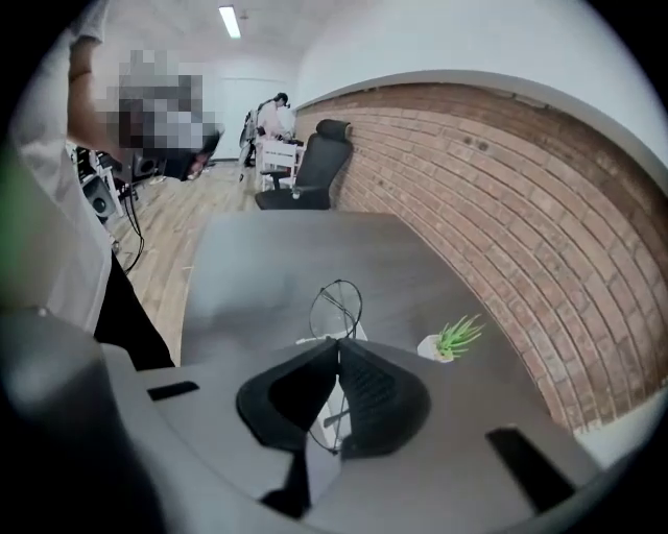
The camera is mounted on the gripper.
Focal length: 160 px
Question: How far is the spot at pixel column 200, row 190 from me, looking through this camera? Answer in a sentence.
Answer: The z-distance from the camera to the spot at pixel column 200, row 190 is 202 cm.

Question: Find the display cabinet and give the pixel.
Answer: I don't see a display cabinet.

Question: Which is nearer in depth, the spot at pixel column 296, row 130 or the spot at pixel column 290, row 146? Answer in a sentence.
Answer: Between the spot at pixel column 296, row 130 and the spot at pixel column 290, row 146, the lens is nearest to the spot at pixel column 290, row 146.

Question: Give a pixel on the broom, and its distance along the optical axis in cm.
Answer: No broom in view, so I can't say.

